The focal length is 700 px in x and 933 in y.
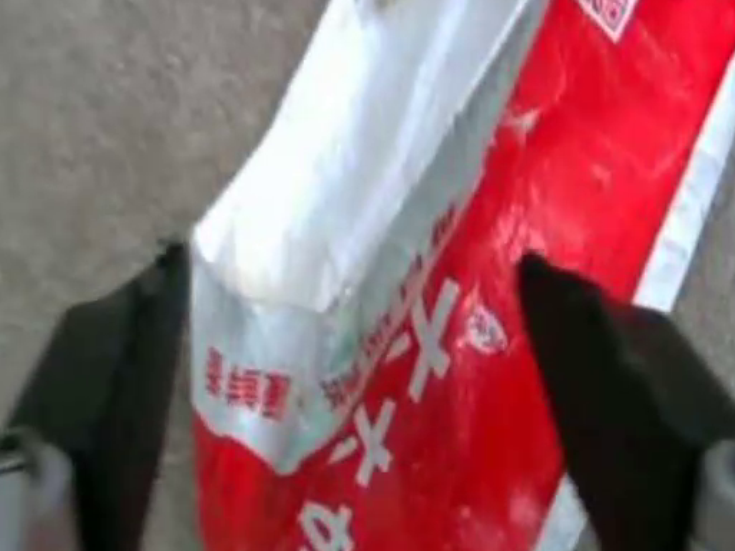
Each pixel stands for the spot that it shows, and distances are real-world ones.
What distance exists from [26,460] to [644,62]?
146mm

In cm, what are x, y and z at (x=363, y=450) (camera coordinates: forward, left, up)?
(14.7, 0.1, -2.8)

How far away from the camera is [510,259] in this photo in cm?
15.9

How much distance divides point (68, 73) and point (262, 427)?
0.285ft

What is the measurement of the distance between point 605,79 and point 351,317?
2.95 inches

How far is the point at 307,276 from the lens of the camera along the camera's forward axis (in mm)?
145

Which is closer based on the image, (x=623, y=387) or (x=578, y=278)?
(x=623, y=387)

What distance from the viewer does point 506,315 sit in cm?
15.7

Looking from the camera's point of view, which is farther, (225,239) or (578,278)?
(225,239)

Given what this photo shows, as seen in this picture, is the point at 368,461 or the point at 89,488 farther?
the point at 368,461

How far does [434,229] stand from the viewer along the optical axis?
0.15 m

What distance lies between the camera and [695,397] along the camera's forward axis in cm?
9.5

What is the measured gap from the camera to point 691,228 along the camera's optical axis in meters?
0.16

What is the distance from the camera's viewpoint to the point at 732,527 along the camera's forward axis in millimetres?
82

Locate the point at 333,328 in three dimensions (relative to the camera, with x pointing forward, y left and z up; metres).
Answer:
(0.134, 0.007, -0.008)

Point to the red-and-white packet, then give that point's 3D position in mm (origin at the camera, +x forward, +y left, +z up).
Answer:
[505,359], at (155, -30, -14)

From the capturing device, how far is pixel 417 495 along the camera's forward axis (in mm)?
147

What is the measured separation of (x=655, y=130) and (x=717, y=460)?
0.09 metres
